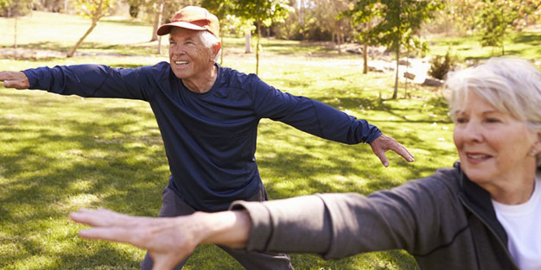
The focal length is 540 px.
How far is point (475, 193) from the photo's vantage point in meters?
1.94

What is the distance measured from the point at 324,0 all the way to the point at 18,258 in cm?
3417

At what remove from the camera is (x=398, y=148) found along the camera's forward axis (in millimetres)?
3377

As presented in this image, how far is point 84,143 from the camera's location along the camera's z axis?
29.5 ft

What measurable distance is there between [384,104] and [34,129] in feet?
31.6

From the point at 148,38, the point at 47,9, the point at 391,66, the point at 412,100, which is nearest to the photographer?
the point at 412,100

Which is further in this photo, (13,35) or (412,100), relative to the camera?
(13,35)

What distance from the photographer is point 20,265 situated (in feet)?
15.6

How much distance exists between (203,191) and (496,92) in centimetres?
222

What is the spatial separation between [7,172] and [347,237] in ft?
21.6

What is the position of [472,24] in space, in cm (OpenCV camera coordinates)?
(983, -540, 2647)

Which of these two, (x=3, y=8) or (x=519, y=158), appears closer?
(x=519, y=158)

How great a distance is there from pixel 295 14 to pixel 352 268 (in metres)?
45.5

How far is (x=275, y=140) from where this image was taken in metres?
10.4

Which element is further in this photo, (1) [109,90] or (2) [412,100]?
(2) [412,100]

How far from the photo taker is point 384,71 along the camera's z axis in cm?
2339

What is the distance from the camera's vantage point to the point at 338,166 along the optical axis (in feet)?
28.6

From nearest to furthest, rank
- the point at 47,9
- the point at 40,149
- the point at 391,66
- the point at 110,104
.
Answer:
the point at 40,149 → the point at 110,104 → the point at 391,66 → the point at 47,9

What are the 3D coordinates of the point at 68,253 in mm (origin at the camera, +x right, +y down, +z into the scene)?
(-1868, 1102, 5031)

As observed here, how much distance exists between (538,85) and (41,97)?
43.6ft

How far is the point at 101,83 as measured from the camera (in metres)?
3.73

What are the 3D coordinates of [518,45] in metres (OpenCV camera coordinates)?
(14.63, -5.27, 32.06)

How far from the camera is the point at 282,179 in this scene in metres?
7.76
